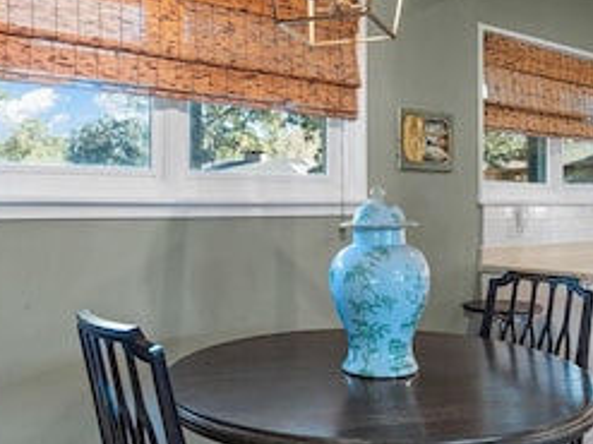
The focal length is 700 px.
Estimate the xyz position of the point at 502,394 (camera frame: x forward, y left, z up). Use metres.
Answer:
(1.61, -0.47, -0.39)

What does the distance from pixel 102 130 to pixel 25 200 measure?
16.2 inches

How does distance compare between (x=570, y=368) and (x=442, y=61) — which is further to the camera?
(x=442, y=61)

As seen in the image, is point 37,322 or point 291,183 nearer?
point 37,322

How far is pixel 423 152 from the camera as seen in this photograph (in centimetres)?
338

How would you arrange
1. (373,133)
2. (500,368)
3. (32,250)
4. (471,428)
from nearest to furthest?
(471,428), (500,368), (32,250), (373,133)

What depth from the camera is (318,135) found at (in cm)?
309

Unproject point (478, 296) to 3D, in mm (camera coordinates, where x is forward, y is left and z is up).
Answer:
(3634, -955, -382)

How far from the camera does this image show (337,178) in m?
3.10

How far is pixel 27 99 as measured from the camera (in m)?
2.33

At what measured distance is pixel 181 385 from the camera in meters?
1.75

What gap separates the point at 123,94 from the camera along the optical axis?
2.52 meters

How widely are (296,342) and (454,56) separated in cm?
198

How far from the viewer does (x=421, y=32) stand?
3.39 m

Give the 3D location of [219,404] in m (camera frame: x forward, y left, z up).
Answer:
(1.58, 0.17, -0.40)

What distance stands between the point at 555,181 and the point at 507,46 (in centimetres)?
95

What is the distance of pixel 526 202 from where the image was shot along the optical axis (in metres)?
3.96

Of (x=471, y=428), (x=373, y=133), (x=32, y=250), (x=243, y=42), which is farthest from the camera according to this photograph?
(x=373, y=133)

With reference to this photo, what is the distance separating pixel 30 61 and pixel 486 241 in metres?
2.48

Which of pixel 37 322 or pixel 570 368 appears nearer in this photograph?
pixel 570 368

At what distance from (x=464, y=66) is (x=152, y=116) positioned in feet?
5.86

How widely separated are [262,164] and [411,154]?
81 cm

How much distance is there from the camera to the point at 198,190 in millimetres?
2704
